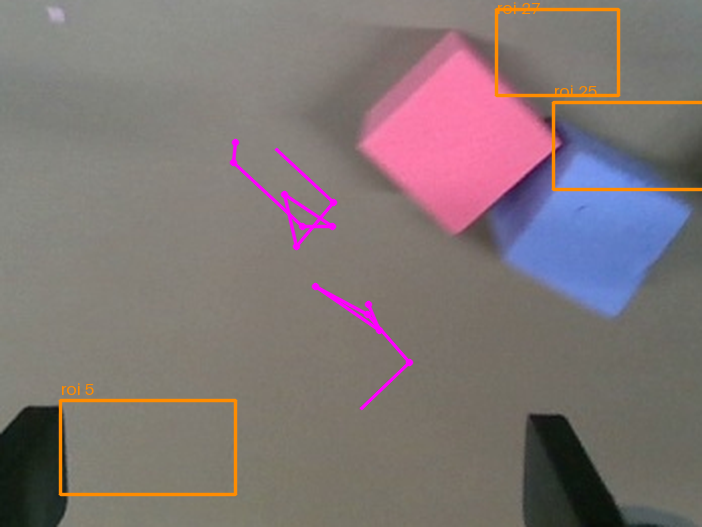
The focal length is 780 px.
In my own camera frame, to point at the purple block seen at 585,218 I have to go up.
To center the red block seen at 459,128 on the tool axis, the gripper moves 2 in right and 2 in up.
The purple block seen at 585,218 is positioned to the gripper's right.
